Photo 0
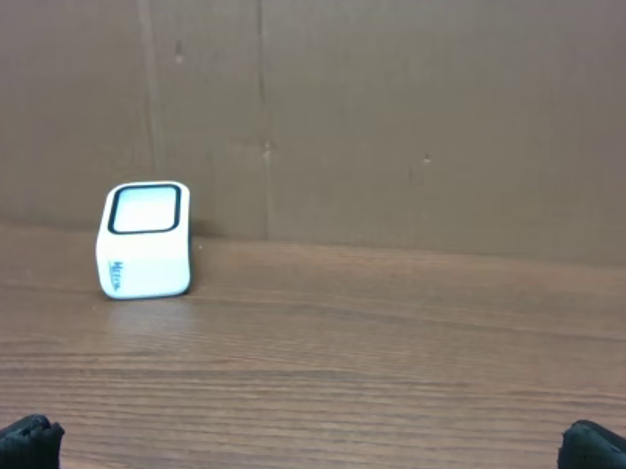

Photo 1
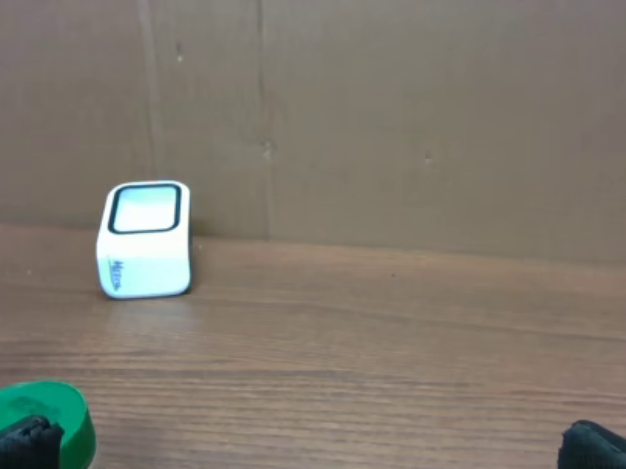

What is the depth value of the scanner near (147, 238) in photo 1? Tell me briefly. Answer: 50.4 centimetres.
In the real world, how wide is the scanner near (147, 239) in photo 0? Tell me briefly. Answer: roughly 9.2 centimetres
